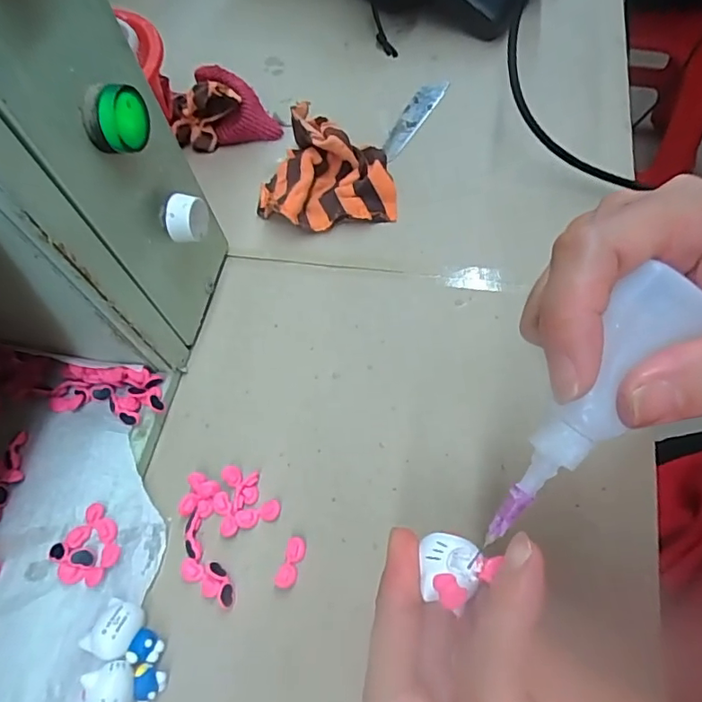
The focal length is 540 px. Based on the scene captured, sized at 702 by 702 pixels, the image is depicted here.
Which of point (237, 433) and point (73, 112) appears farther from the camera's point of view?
point (237, 433)

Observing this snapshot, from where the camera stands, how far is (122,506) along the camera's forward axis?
0.955 feet

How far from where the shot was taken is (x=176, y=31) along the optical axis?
1.980 feet

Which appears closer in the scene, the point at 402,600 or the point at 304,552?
the point at 402,600

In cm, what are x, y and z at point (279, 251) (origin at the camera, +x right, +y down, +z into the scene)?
(-5.0, -6.9, 38.0)

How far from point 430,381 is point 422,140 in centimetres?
20.9

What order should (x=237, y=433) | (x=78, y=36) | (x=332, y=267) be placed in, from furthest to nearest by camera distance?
1. (x=332, y=267)
2. (x=237, y=433)
3. (x=78, y=36)

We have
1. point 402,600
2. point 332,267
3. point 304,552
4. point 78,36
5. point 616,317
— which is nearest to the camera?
point 616,317

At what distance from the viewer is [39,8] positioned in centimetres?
20.3

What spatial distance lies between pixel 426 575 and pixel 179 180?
0.791 feet

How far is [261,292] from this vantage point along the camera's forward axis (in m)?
0.362

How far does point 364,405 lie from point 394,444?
1.21 inches

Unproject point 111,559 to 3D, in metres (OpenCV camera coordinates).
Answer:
(-0.122, 0.107, 0.277)

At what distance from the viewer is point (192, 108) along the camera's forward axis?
1.379 ft

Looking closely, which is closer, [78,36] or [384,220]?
[78,36]

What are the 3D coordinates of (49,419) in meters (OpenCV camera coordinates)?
(-0.175, 0.040, 0.314)

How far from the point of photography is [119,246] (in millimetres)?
266

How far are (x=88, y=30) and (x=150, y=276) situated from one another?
0.379ft

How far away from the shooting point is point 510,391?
0.307 meters

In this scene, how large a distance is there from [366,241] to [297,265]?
51 mm

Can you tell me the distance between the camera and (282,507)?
0.286m

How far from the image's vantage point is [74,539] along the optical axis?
0.913ft

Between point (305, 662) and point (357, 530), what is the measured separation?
6.4 cm
